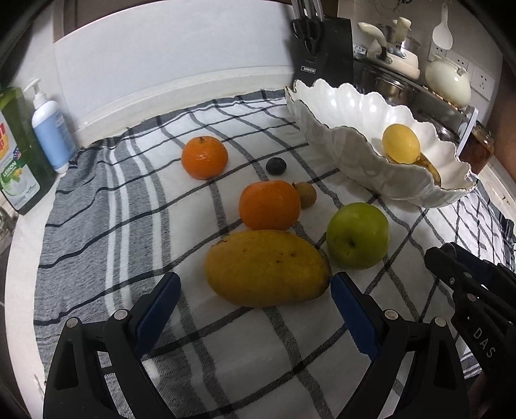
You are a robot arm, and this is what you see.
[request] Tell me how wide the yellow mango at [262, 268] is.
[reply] 45mm
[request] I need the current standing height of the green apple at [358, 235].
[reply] 42mm
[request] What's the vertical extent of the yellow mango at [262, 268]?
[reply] 35mm
